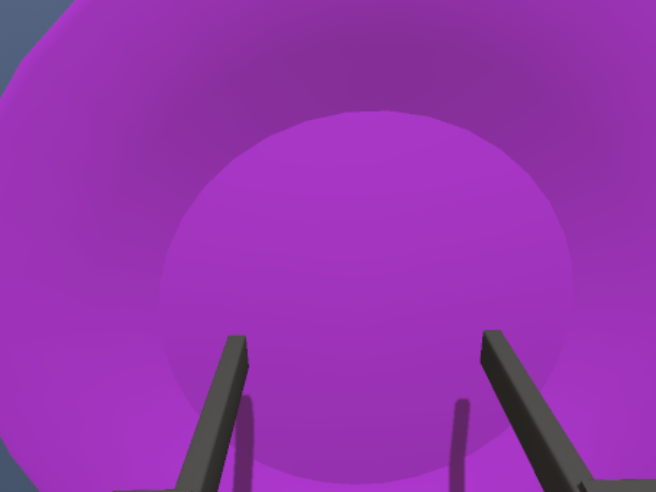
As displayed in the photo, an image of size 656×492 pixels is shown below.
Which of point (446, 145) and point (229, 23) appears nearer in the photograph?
point (229, 23)

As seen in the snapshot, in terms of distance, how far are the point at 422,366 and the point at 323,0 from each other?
0.13 metres

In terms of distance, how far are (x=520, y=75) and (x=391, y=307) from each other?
8.5 cm

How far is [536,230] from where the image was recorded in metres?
0.17

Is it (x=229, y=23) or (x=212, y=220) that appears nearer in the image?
(x=229, y=23)

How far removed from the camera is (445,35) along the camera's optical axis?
137 mm

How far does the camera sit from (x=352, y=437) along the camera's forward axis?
19.2 centimetres

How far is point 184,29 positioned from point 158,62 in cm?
1.2

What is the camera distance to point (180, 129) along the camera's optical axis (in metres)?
0.14

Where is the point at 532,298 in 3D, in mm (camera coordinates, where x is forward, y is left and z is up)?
(174, -73, -19)

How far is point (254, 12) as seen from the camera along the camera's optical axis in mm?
130

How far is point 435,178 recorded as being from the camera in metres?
0.16

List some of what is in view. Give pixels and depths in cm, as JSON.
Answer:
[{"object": "plate", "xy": [362, 236], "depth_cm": 16.4}]

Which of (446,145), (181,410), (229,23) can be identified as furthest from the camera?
(181,410)

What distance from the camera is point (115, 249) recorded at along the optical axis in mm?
157

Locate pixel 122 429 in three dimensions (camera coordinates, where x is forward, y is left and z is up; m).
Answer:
(0.177, 0.074, -0.066)

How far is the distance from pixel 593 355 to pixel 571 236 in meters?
0.05

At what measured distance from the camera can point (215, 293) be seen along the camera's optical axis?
0.554 feet
